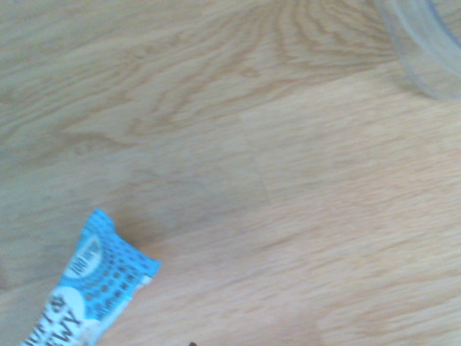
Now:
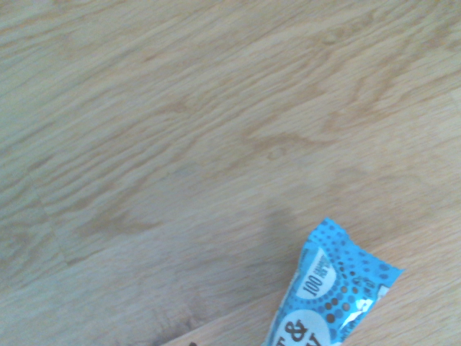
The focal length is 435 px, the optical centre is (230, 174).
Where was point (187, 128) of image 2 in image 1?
[8, 119]
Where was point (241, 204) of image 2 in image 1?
[47, 191]
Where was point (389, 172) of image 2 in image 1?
[178, 177]
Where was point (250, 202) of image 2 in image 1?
[54, 190]
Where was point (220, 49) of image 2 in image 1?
[46, 52]
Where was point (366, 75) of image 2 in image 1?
[168, 89]
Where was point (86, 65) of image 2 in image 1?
out of view
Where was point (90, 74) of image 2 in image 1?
out of view
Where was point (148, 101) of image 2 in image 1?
out of view
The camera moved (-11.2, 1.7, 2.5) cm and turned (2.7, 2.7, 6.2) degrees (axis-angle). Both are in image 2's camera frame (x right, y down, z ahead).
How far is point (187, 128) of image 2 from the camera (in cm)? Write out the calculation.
Match in image 1: (8, 119)
Lens distortion: small
Corrected for the turn = (8, 119) rotated by (-2.7, -2.7, -6.2) degrees = (-21, 164)
Parallax in x = -21 − 187 = -208 px
Pixels from centre = -21 − 230 = -251 px
Depth = (focal length × move right − pixels from centre × move ahead) / parallax = (435 × (-11.2) − (-251) × 2.5) / (-208) = (-4872 − (-627.5)) / (-208) = -4244.5 / (-208) = 20.4 cm
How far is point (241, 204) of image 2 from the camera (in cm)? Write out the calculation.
Match in image 1: (47, 191)
Lens distortion: small
Corrected for the turn = (47, 191) rotated by (-2.7, -2.7, -6.2) degrees = (26, 233)
Parallax in x = 26 − 241 = -215 px
Pixels from centre = 26 − 230 = -204 px
Depth = (focal length × move right − pixels from centre × move ahead) / parallax = (435 × (-11.2) − (-204) × 2.5) / (-215) = (-4872 − (-510)) / (-215) = -4362 / (-215) = 20.3 cm
